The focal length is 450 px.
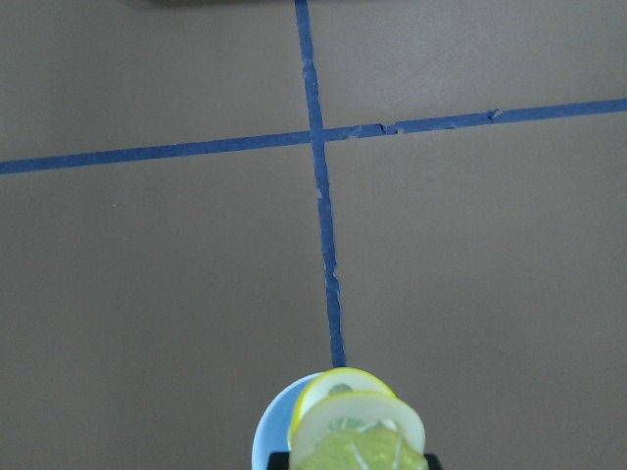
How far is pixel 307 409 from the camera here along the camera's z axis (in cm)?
12.9

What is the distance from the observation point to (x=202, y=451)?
29.4cm

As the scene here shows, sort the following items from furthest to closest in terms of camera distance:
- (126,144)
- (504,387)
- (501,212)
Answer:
(126,144) → (501,212) → (504,387)

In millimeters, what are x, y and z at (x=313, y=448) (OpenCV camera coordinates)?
(0, 54, 114)

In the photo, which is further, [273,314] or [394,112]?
[394,112]

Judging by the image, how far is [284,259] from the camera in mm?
318

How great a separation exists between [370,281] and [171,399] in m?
0.15

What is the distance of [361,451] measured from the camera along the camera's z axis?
10.9 centimetres

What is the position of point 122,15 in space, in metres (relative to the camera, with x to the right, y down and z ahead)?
(-0.155, -0.176, 0.364)

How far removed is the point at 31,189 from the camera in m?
0.34

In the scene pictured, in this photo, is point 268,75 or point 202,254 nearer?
point 202,254

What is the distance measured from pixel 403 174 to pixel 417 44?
107 millimetres

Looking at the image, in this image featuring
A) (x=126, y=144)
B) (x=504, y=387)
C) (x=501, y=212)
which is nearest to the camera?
(x=504, y=387)

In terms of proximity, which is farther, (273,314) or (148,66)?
(148,66)

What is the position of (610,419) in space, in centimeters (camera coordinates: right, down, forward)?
(19.0, 11.9, 28.9)

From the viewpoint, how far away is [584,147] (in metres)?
0.33

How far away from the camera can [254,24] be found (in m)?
0.36

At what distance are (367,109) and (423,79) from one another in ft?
0.16

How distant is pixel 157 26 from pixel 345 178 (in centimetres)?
19.6

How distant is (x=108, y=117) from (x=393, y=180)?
8.70 inches

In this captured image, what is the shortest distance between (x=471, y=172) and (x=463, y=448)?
18.6 cm

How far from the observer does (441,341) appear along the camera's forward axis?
0.995 ft

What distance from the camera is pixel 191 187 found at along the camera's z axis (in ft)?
1.09
